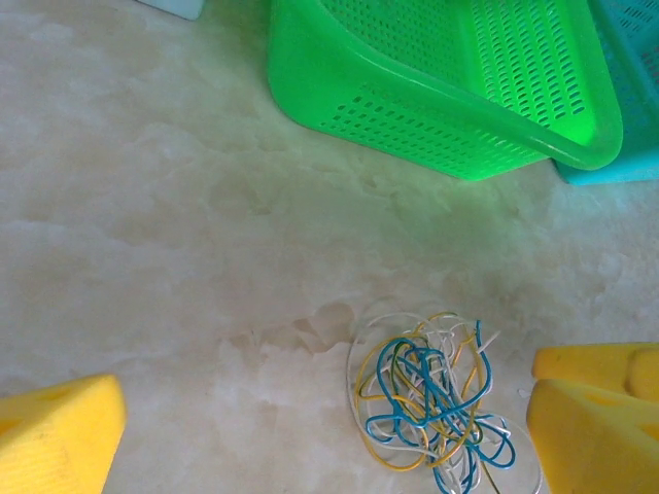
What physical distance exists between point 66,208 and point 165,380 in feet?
0.31

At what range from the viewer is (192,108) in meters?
0.24

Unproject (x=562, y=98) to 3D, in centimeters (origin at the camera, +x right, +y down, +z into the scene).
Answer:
(18.3, -11.6, 30.6)

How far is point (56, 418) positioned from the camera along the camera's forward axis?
2.85 inches

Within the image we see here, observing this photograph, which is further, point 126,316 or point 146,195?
point 146,195

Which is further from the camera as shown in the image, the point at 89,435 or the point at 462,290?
the point at 462,290

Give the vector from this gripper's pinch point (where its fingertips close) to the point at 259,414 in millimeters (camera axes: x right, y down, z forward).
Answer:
(-32, 47, 105)

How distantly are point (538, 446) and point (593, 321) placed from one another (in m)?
0.32

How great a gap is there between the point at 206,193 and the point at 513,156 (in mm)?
201

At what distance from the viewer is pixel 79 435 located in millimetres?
79

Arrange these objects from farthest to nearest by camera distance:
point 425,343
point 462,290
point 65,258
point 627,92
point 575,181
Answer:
point 575,181, point 627,92, point 462,290, point 425,343, point 65,258

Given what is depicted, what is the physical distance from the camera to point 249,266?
0.22 meters

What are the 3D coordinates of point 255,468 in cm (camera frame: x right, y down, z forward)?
(-3.1, 10.3, 19.0)

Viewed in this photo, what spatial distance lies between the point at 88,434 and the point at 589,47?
0.39 meters

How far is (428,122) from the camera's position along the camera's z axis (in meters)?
0.24

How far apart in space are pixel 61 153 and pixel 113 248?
54mm

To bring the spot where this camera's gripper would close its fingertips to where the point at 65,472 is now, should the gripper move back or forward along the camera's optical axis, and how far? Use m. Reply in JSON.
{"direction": "back", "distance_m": 0.018}

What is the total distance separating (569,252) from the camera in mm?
373

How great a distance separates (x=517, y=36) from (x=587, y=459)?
37.8 centimetres

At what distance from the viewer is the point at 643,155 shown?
0.33 metres

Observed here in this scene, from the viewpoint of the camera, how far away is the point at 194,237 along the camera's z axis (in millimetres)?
213

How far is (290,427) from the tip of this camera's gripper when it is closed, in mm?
124

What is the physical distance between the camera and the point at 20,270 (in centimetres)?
17.3

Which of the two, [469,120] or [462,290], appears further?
[462,290]

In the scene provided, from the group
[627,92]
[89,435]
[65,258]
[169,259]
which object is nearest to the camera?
[89,435]

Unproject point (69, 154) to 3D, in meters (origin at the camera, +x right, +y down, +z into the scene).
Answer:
(-0.125, -0.047, 0.198)

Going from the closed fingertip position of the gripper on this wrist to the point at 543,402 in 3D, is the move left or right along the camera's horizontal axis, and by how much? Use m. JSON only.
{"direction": "right", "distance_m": 0.048}
